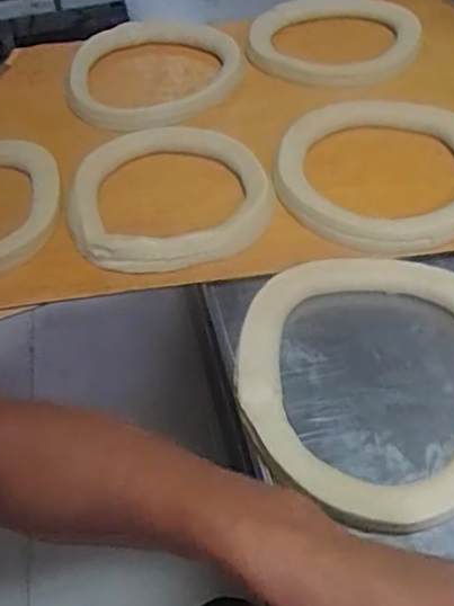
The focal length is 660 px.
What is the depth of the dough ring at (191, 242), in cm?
68.5
